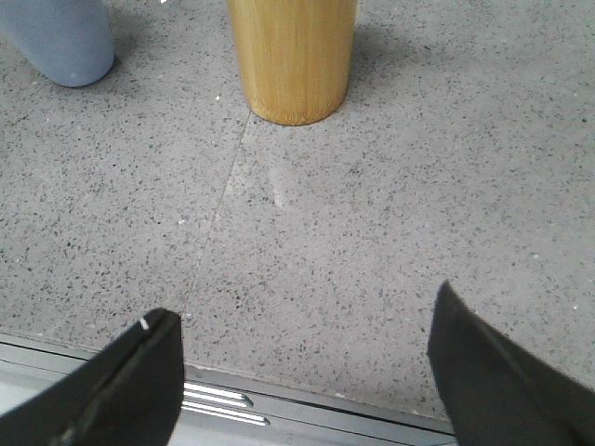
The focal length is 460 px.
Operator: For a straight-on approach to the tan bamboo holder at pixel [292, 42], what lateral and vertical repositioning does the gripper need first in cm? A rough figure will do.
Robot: Shift 1 centimetre left and 7 centimetres up.
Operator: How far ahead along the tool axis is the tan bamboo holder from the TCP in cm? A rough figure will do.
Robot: The tan bamboo holder is 19 centimetres ahead.
